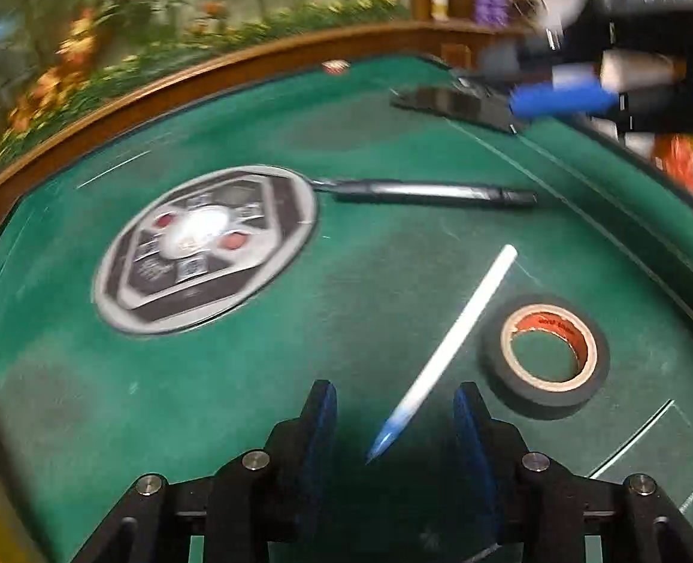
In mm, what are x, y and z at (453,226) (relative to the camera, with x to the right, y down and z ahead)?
(71, -37, 236)

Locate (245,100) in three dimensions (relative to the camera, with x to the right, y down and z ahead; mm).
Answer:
(-166, -283, 514)

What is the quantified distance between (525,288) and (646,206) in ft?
0.56

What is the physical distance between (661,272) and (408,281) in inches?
7.03

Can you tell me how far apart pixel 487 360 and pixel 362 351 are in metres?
0.06

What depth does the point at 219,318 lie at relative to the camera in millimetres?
208

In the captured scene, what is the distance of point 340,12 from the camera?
1094 millimetres

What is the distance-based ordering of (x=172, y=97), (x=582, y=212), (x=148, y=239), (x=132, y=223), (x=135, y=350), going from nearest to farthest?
(x=135, y=350), (x=582, y=212), (x=148, y=239), (x=132, y=223), (x=172, y=97)

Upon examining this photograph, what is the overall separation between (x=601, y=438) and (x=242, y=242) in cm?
24.6

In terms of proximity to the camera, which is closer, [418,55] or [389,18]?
[418,55]

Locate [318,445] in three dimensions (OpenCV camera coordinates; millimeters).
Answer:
(-8, 42, 88)

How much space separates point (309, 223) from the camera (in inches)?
10.16

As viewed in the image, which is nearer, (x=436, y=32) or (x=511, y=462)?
(x=511, y=462)

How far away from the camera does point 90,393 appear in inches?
7.13

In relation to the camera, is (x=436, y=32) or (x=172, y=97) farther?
(x=436, y=32)

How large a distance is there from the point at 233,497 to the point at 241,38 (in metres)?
1.36

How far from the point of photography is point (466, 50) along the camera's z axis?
1.18 metres

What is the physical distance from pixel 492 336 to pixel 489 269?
0.06 metres

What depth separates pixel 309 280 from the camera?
8.61 inches

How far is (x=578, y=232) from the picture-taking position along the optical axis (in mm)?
218

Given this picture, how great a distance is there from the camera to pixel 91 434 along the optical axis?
162 millimetres

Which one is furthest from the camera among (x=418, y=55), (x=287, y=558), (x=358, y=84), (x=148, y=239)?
(x=418, y=55)

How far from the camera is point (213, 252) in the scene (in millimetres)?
251
